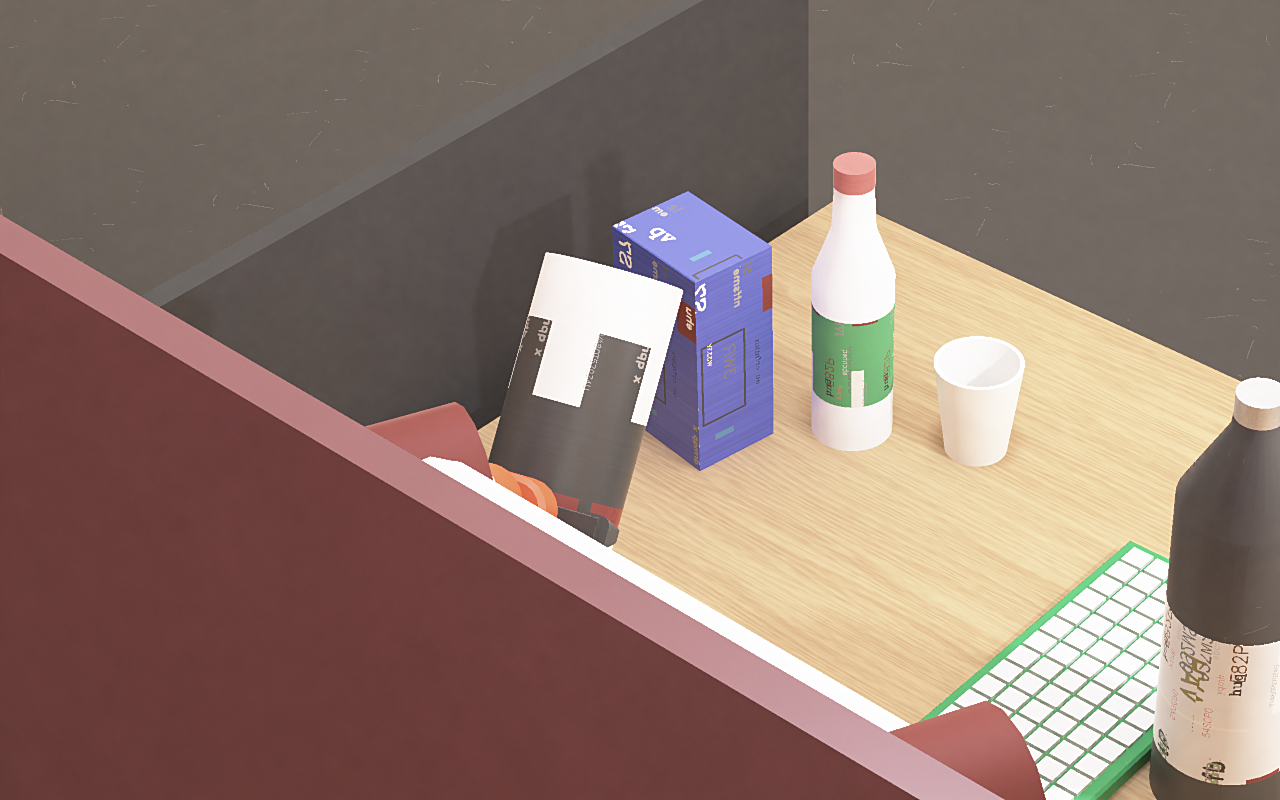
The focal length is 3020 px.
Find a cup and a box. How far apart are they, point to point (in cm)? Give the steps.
Cup: pixel (977, 397), depth ≈ 215.7 cm
Box: pixel (709, 329), depth ≈ 214.3 cm
Gap in the image plane ≈ 19.8 cm
Depth gap = 215.7 - 214.3 = 1.4 cm
Distance = √(gap in the image plane² + depth gap²) = √(19.8² + 1.4²) = 19.8 cm
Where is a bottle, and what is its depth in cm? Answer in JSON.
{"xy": [1224, 616], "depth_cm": 179.8}
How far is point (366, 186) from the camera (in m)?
2.132
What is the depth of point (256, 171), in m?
3.744
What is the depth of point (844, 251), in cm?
213.4
